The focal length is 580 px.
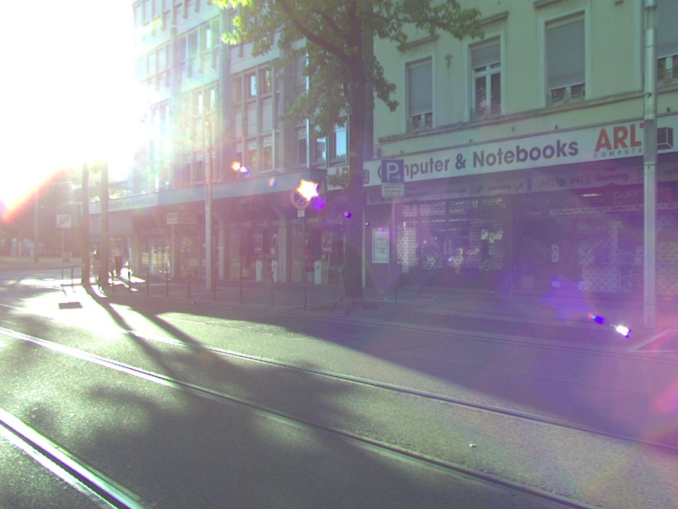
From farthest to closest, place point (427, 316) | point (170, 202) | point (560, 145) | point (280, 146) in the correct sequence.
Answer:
point (170, 202) > point (280, 146) > point (560, 145) > point (427, 316)

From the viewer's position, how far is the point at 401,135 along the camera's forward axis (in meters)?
18.8

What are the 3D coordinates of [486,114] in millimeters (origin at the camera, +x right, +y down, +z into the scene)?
(4239, -3909, 16120)

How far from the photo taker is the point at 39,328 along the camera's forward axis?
11048mm

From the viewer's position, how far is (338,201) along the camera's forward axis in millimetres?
21496

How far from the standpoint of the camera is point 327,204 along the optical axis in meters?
21.6

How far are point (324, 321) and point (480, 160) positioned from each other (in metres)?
6.08

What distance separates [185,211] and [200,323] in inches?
692

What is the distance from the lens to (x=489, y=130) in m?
16.2

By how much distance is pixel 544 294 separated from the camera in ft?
44.8

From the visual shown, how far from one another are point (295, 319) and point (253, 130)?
53.1ft

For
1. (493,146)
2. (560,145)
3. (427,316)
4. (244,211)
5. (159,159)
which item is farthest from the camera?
(159,159)

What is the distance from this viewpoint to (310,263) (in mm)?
24602

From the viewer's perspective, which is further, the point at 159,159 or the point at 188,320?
the point at 159,159

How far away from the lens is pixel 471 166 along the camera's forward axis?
14717 mm

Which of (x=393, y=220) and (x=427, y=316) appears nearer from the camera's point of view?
(x=427, y=316)

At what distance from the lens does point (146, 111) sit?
114ft

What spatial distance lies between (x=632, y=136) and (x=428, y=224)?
7.54 metres

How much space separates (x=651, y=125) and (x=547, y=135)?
2347mm

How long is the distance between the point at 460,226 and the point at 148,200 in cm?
1576

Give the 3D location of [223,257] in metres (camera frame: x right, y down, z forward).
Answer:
(-5.20, 0.11, 27.27)

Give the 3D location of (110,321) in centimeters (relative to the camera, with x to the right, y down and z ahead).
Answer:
(-446, 128, 1214)
